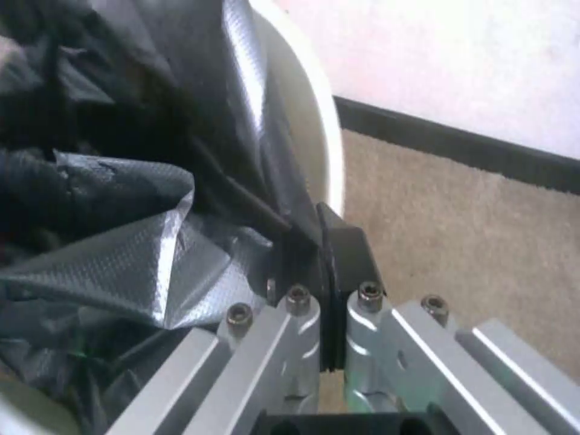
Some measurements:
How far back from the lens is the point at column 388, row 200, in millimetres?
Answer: About 566 mm
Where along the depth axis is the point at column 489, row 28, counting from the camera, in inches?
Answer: About 15.7 in
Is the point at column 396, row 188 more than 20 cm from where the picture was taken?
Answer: Yes
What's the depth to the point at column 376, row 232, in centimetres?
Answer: About 53.9 cm
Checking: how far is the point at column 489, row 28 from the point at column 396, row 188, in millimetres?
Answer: About 242 mm
